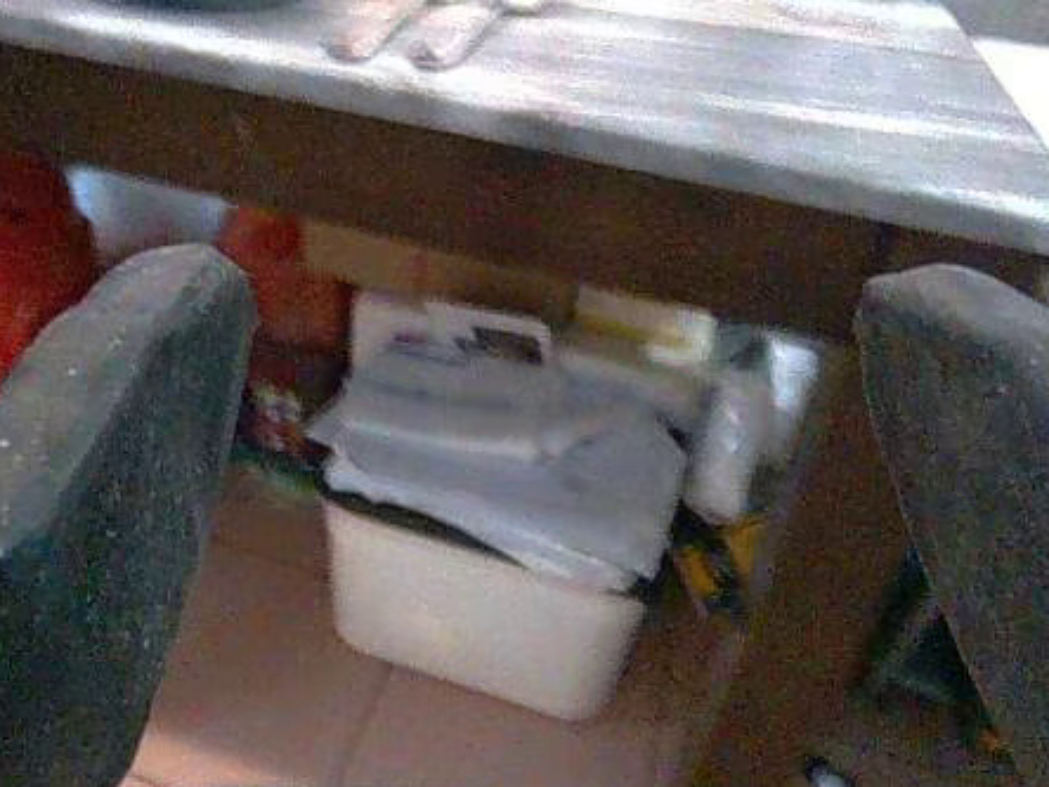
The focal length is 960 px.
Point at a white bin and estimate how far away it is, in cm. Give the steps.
Location: (478, 606)
Edge pixels: (329, 572), (621, 666)
Apparent span = √((621 − 329)² + (666 − 572)²) = 307 px
Real span ≈ 29.8 cm
Distance from the camera = focal length × real span / apparent span = 960 × 29.8 / 307 = 93.2 cm
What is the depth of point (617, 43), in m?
0.519
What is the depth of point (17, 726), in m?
0.061
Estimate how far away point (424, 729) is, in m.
0.939
